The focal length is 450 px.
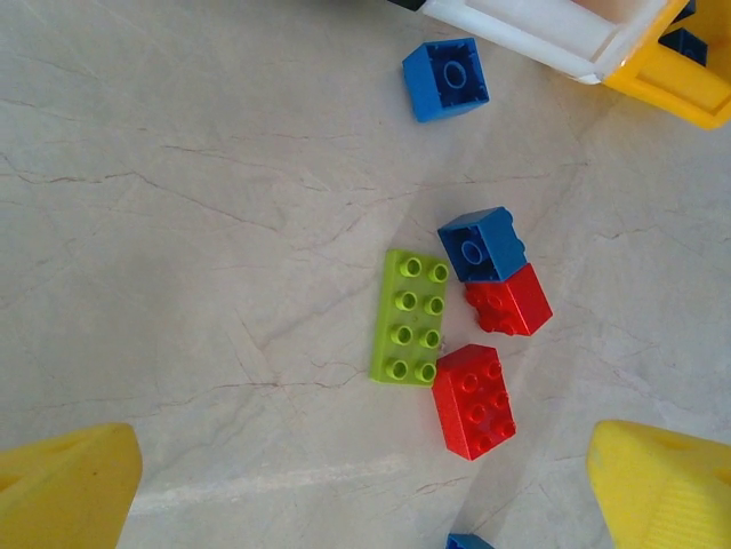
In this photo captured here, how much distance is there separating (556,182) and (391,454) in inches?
7.41

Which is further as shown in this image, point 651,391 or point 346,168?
point 651,391

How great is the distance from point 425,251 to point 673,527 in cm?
17.0

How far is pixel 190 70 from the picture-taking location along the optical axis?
182 millimetres

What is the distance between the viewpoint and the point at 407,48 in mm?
228

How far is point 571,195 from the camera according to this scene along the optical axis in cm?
28.1

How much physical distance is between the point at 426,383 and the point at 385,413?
0.081 ft

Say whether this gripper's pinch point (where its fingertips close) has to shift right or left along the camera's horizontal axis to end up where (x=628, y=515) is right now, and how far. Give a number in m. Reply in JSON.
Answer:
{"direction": "right", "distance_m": 0.048}

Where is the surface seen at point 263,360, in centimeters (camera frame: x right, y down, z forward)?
(-4.1, 3.6, 19.3)

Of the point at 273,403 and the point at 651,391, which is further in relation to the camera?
the point at 651,391

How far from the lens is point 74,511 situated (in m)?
0.074

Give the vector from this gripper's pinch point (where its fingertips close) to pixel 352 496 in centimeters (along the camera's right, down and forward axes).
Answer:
(-0.4, 6.9, 11.8)

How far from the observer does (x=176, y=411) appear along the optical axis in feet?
0.581

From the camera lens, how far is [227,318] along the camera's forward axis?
18.7cm

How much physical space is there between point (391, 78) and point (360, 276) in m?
0.101

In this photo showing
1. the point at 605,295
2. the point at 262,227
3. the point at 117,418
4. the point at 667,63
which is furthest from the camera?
the point at 605,295

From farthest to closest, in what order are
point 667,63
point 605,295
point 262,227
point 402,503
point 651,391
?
point 651,391
point 605,295
point 667,63
point 402,503
point 262,227

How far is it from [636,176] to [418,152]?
0.600 ft

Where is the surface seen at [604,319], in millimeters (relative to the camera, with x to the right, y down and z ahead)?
(162, 29, 293)

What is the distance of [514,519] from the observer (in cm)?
25.5

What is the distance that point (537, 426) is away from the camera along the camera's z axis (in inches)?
10.40

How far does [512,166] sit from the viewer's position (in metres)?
0.259

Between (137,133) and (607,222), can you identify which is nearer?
(137,133)

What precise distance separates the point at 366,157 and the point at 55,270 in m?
0.138

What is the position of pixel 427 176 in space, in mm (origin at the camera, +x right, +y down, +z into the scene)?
(36, -51, 233)

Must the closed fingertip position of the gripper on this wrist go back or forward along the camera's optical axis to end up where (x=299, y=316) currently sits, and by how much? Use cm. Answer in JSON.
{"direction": "forward", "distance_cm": 10.8}

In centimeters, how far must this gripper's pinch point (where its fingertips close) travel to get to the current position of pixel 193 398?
11.1
